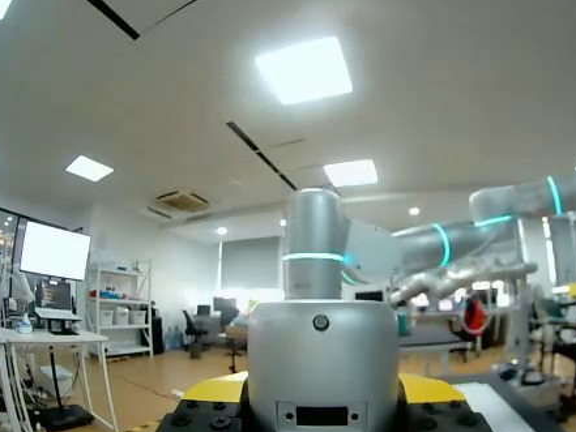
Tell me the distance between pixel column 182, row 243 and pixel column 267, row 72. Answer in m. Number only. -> 4.570
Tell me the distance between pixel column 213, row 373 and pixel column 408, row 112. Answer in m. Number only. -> 3.972
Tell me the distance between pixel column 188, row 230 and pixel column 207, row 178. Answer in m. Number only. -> 2.148
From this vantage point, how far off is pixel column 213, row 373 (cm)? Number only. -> 332.5
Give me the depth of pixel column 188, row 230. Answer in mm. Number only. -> 5424
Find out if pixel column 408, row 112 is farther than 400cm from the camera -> no
